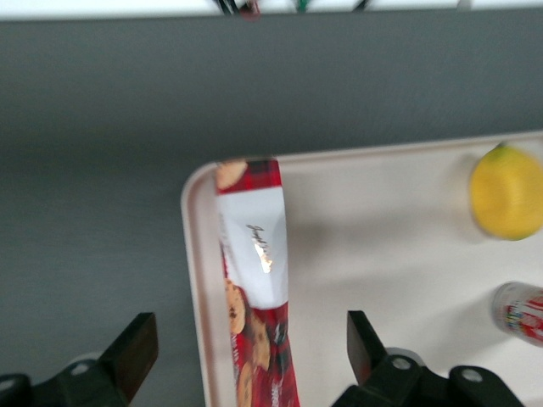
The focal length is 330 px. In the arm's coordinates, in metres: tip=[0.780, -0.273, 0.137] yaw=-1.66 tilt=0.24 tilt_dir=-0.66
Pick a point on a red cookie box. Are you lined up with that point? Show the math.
Red cookie box: at (254, 280)
Spot straight below the gripper: (245, 294)
Offset right in the image ≈ 0.005 m
Offset up in the image ≈ 0.009 m
Image right, in the arm's axes = (cos(yaw), sin(yaw)) = (cos(-1.66), sin(-1.66)) = (-0.089, -0.996)
Image up, in the arm's axes = (-sin(yaw), cos(yaw)) = (0.996, -0.089)
Move = offset right * image right + offset up * image up = 0.005 * (-0.089, -0.996) + 0.009 * (0.996, -0.089) = (0.009, -0.006) m
New position = tip + move = (0.780, -0.273) + (0.009, -0.006) = (0.789, -0.279) m
Length of the move = sqrt(0.009^2 + (-0.006)^2) = 0.011 m
Lined up (within 0.02 m)? 0.011 < 0.02, so yes
